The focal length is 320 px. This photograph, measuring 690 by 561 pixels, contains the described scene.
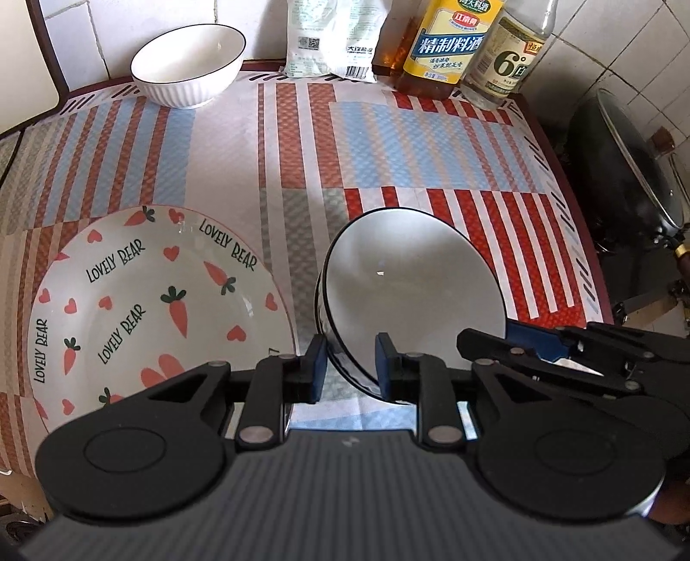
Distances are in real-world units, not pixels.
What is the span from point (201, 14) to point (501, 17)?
340 mm

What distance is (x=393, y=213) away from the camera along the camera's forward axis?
18.3 cm

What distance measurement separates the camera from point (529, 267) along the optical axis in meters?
0.300

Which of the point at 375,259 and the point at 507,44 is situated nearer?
the point at 375,259

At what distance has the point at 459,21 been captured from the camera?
9.52 inches

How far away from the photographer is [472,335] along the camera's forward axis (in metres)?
0.154

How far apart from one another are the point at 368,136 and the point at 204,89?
0.550 ft

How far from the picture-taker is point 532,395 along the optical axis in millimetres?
71

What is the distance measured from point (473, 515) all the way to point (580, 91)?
2.140 ft

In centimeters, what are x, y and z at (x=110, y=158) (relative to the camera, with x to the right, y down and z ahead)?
(-23.5, -10.7, 24.1)

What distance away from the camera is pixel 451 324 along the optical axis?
7.23 inches

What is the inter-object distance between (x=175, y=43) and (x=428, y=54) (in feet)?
0.910

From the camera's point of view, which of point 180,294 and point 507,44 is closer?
point 180,294

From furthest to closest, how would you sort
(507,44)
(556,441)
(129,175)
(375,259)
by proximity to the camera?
1. (507,44)
2. (129,175)
3. (375,259)
4. (556,441)

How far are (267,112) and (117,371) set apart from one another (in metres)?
0.270

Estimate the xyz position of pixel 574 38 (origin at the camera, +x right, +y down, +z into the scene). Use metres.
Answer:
(0.343, -0.345, 0.297)

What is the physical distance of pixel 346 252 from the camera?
0.575ft

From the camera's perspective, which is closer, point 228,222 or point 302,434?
point 302,434

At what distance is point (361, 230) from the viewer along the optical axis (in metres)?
0.179

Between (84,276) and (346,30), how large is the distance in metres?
0.333

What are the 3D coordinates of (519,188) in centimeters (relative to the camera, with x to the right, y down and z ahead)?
(20.4, -9.3, 33.6)

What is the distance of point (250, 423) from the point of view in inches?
2.53

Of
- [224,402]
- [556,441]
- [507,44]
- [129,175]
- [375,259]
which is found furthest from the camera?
[507,44]
